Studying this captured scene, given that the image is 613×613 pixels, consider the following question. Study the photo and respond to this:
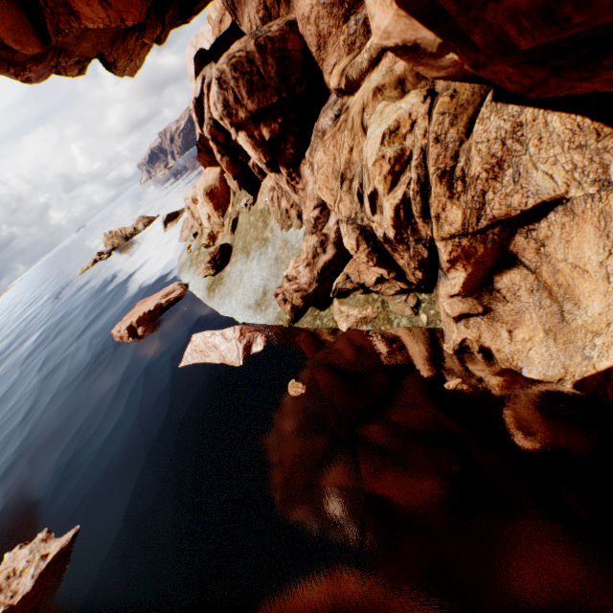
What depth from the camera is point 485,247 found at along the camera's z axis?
4.54 meters

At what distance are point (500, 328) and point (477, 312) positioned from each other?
17.0 inches

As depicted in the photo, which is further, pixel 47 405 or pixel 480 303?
pixel 47 405

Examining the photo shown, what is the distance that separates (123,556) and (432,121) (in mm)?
10541

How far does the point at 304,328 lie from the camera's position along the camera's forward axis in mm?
8977

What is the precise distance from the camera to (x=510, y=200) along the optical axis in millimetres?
4152

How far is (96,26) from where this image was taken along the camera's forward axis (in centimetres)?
1401

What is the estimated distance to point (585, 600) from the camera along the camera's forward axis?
3.27m

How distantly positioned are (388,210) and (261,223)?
25.9ft

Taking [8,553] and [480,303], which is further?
[8,553]

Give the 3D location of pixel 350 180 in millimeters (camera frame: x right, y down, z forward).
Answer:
(802, -2318, 5641)

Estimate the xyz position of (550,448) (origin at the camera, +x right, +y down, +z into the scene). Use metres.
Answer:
(3.37, 1.97, 4.24)

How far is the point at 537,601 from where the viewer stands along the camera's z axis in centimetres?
343

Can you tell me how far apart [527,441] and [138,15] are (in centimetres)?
2059

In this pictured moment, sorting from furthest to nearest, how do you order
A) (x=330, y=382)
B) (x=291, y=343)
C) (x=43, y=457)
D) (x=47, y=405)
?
(x=47, y=405) → (x=43, y=457) → (x=291, y=343) → (x=330, y=382)

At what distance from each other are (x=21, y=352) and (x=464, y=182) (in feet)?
134

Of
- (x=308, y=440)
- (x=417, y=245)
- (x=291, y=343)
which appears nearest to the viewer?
(x=417, y=245)

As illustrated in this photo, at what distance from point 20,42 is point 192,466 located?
19307mm

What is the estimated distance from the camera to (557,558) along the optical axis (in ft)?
11.7

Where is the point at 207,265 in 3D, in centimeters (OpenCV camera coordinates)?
(-451, -185, 1395)

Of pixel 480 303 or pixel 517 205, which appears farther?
pixel 480 303

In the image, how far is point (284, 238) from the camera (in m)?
10.3

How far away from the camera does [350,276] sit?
7496 mm
